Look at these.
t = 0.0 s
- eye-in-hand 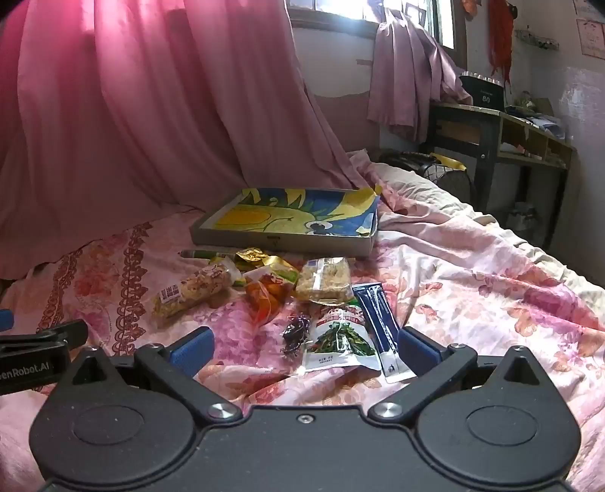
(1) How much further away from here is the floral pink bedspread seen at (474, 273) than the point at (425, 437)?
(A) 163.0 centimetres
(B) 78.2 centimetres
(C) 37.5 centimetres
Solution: (C) 37.5 centimetres
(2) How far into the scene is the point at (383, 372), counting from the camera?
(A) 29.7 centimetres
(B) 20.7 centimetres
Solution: (A) 29.7 centimetres
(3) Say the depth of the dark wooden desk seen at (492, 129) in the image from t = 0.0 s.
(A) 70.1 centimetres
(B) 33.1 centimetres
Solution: (A) 70.1 centimetres
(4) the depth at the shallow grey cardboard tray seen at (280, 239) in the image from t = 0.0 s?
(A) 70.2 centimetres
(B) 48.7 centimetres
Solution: (B) 48.7 centimetres
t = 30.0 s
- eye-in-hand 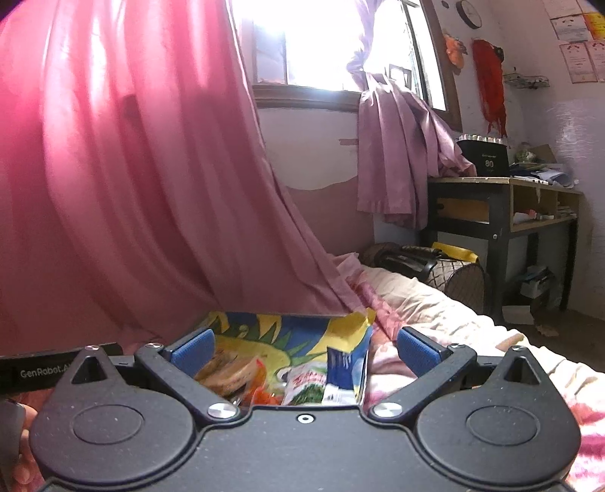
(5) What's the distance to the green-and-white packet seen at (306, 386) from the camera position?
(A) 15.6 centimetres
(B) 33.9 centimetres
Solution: (B) 33.9 centimetres
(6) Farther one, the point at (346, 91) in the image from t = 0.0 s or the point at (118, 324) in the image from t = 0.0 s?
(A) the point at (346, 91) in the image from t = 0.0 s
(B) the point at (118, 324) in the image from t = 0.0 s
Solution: (A) the point at (346, 91) in the image from t = 0.0 s
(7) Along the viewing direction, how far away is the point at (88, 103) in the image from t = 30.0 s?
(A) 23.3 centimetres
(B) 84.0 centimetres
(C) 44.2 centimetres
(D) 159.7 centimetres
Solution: (C) 44.2 centimetres
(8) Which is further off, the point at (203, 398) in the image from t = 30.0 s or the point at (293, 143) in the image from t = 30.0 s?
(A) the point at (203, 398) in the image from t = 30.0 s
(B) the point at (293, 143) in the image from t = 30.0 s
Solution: (B) the point at (293, 143) in the image from t = 30.0 s
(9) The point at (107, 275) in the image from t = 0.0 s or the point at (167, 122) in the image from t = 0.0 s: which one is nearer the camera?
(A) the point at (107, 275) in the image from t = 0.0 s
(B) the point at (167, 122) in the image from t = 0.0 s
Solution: (A) the point at (107, 275) in the image from t = 0.0 s
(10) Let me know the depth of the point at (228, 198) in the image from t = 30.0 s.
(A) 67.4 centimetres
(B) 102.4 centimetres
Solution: (A) 67.4 centimetres
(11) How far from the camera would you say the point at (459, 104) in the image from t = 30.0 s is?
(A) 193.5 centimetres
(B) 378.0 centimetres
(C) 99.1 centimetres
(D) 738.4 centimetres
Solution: (C) 99.1 centimetres
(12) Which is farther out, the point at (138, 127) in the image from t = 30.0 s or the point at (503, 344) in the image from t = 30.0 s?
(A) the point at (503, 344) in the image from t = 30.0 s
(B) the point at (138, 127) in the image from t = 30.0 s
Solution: (B) the point at (138, 127) in the image from t = 30.0 s
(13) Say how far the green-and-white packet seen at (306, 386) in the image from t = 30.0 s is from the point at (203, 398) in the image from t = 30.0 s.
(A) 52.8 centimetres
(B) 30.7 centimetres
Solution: (B) 30.7 centimetres
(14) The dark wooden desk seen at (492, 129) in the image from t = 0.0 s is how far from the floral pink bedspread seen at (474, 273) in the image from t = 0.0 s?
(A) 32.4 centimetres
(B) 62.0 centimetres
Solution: (B) 62.0 centimetres
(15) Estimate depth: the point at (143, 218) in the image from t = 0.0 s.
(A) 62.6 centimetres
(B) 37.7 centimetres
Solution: (A) 62.6 centimetres
